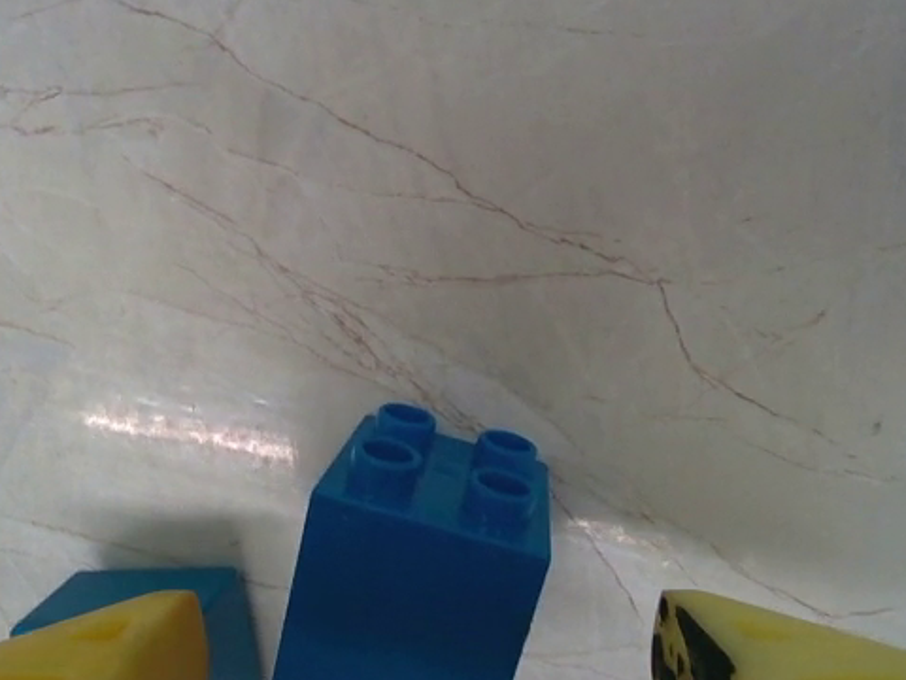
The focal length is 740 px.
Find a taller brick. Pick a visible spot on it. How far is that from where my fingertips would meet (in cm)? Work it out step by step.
Where the fingertips would meet: at (427, 629), depth ≈ 9.3 cm
Taller brick: at (416, 624), depth ≈ 9.6 cm
Ahead = object depth - fingertip depth = 9.6 - 9.3 = 0.3 cm
Right of the fingertips ≈ -0.1 cm
Down from the fingertips ≈ 0.0 cm
Straight-line distance = √(ahead² + right² + down²) = √(0.3² + (-0.1)² + 0.0²) = 0.3 cm
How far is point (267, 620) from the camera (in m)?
0.137
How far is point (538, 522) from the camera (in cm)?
10.1
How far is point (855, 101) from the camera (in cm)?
10.2
